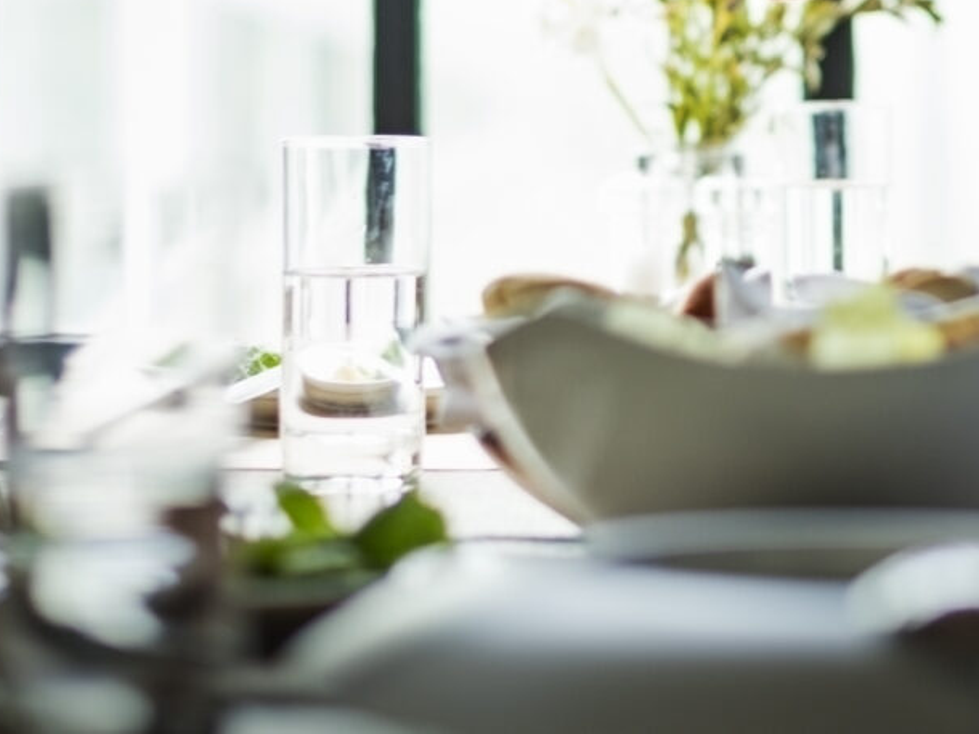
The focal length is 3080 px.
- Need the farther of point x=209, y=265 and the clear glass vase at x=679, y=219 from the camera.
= clear glass vase at x=679, y=219
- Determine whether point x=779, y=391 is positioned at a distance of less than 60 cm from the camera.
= No.
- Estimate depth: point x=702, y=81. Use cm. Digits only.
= 220.2
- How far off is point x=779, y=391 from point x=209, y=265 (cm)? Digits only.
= 23.6
